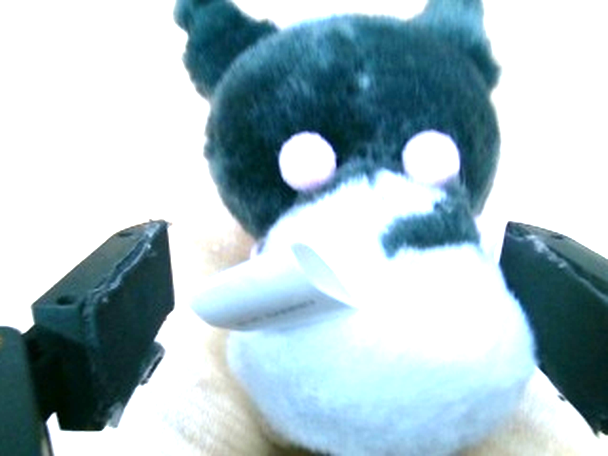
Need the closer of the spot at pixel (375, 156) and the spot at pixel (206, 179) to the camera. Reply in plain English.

Looking at the spot at pixel (375, 156) and the spot at pixel (206, 179), what sits nearer the lens is the spot at pixel (375, 156).

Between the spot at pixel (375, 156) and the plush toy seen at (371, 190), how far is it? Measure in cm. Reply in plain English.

The direct distance between the plush toy seen at (371, 190) and the spot at pixel (375, 156) works out to 0.8 cm.

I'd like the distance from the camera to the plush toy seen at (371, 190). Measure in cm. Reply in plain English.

The distance between the lens and the plush toy seen at (371, 190) is 7.2 cm.

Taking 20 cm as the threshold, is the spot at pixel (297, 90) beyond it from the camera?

No

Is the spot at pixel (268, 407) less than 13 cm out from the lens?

Yes

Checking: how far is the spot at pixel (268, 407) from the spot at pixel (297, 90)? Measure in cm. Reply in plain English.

The real-world distance between the spot at pixel (268, 407) and the spot at pixel (297, 90) is approximately 6.2 cm.

